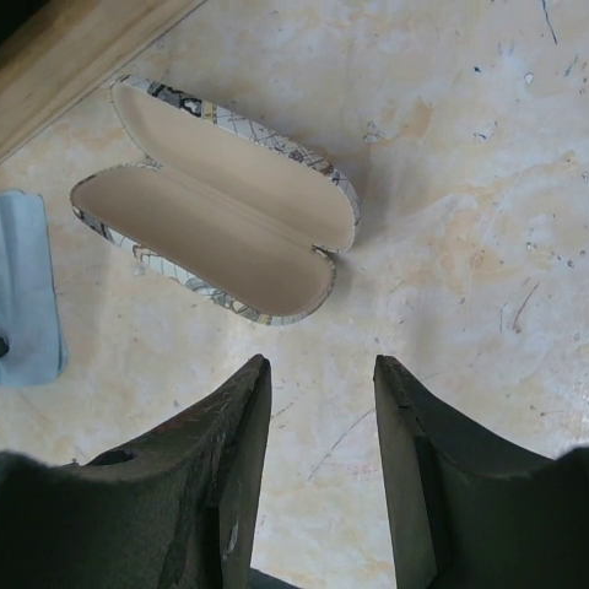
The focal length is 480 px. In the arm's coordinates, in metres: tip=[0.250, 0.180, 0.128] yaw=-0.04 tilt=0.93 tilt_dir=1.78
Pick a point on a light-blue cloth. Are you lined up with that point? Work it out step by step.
Light-blue cloth: pixel (20, 313)
Going straight down, the gripper lands at: (397, 339)
Offset right in the image ≈ -0.276 m
Offset up in the image ≈ 0.012 m
Image right, in the arm's axes = (cos(yaw), sin(yaw)) = (cos(-0.04), sin(-0.04)) = (0.999, -0.040)
Image up, in the arm's axes = (-sin(yaw), cos(yaw)) = (0.040, 0.999)
Move = offset right * image right + offset up * image up = -0.276 * (0.999, -0.040) + 0.012 * (0.040, 0.999) = (-0.275, 0.023) m
New position = tip + move = (0.250, 0.180) + (-0.275, 0.023) = (-0.025, 0.203) m
Length of the move = sqrt((-0.275)^2 + 0.023^2) = 0.276 m
Lined up (within 0.02 m)? 0.276 >= 0.02, so no
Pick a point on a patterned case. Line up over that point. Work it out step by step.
Patterned case: pixel (230, 122)
Going straight down, the gripper lands at: (397, 339)
Offset right in the image ≈ -0.070 m
Offset up in the image ≈ 0.106 m
Image right, in the arm's axes = (cos(yaw), sin(yaw)) = (cos(-0.04), sin(-0.04)) = (0.999, -0.040)
Image up, in the arm's axes = (-sin(yaw), cos(yaw)) = (0.040, 0.999)
Move = offset right * image right + offset up * image up = -0.070 * (0.999, -0.040) + 0.106 * (0.040, 0.999) = (-0.066, 0.109) m
New position = tip + move = (0.250, 0.180) + (-0.066, 0.109) = (0.184, 0.289) m
Length of the move = sqrt((-0.066)^2 + 0.109^2) = 0.127 m
Lined up before the move (within 0.02 m)? 0.127 >= 0.02, so no
